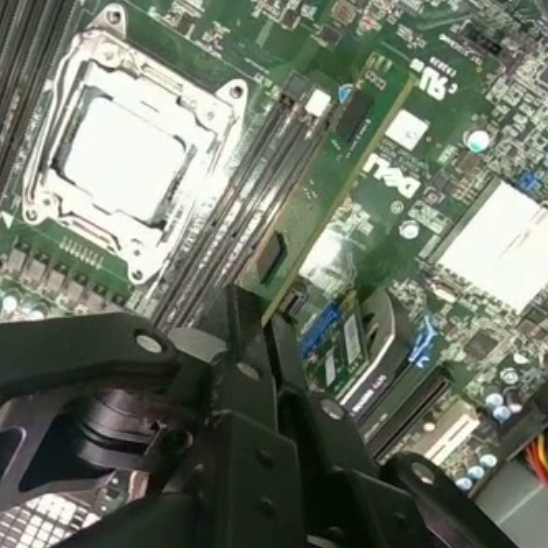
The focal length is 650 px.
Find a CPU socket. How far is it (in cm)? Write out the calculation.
Pixel: (135, 142)
Endpoints: (74, 231), (172, 69)
Apparent size = √((172 − 74)² + (231 − 69)²) = 189 px
Real size ≈ 8.3 cm
Distance from the camera = focal length × real size ÷ apparent size = 650 × 8.3 ÷ 189 = 28.5 cm
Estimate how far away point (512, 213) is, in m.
0.26
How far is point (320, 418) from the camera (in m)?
0.12
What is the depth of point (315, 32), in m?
0.25
